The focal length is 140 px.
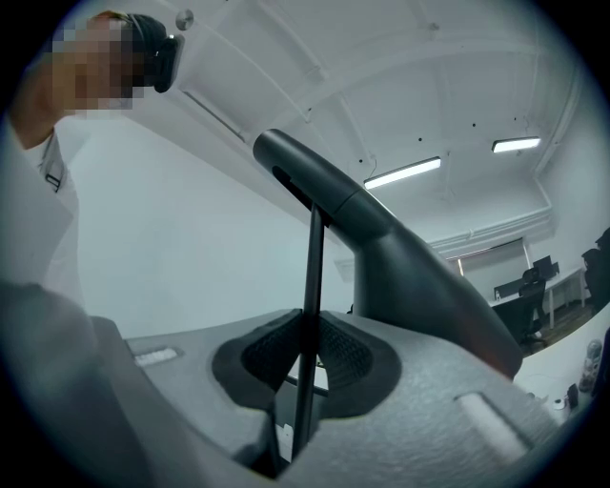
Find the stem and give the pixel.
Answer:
(313, 287)

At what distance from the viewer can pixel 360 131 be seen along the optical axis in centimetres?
180.5

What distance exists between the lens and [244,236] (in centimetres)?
151.6

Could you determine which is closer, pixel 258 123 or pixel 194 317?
pixel 194 317

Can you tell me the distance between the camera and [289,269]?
1.97 metres

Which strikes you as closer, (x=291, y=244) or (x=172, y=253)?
(x=172, y=253)

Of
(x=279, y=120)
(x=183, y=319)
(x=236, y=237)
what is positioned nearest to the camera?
(x=183, y=319)

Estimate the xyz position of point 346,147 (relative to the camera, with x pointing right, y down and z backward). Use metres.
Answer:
(0.673, -1.578, -2.128)

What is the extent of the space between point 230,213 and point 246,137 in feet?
4.79

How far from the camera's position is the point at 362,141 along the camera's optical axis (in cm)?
189.3

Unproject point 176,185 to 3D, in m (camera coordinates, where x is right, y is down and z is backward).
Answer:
(-1.166, -0.502, -0.990)

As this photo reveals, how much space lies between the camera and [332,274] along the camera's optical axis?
3026 millimetres

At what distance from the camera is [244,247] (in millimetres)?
1488

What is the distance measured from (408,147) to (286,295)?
120.75 inches

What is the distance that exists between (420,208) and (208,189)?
12.325 feet

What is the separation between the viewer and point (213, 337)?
0.06m

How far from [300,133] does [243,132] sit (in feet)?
3.02

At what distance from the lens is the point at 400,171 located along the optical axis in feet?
5.66
